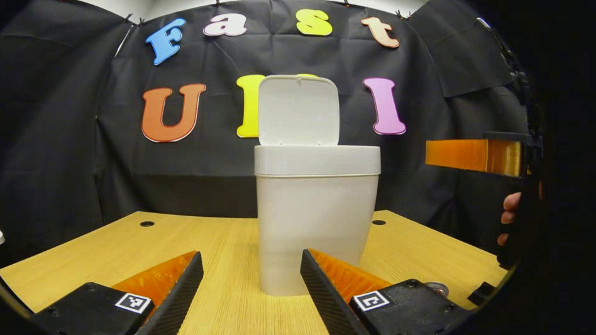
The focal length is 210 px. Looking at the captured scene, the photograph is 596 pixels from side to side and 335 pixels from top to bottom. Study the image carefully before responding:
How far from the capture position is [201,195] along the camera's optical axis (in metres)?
0.694

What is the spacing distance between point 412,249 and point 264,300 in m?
0.380

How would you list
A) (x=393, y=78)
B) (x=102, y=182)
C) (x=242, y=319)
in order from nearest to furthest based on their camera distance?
(x=242, y=319)
(x=102, y=182)
(x=393, y=78)

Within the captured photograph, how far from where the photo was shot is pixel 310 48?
742 millimetres

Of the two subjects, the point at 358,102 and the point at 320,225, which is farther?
the point at 358,102

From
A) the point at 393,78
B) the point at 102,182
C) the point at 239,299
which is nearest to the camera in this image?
the point at 239,299

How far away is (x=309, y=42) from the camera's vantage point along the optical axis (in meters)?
0.739

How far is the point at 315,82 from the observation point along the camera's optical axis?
0.394 metres

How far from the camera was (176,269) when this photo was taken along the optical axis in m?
0.097

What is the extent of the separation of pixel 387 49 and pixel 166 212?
1.337 m

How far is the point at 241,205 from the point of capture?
72.4 cm

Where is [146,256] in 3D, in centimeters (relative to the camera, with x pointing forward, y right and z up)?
(30.1, -31.6, -22.6)

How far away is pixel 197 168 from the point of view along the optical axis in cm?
68.4

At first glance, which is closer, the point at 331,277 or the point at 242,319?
the point at 331,277

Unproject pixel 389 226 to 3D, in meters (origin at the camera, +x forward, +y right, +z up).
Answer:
(0.595, 0.313, -0.215)

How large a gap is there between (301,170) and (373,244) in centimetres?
36.2

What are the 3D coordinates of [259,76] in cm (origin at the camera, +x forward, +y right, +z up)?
(70.8, -13.6, 40.6)

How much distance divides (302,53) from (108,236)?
1030 mm

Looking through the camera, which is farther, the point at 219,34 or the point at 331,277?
the point at 219,34

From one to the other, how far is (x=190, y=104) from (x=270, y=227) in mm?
677

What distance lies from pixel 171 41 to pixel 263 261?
105.5 centimetres

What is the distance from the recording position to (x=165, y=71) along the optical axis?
633mm

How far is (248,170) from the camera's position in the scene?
71.7 centimetres
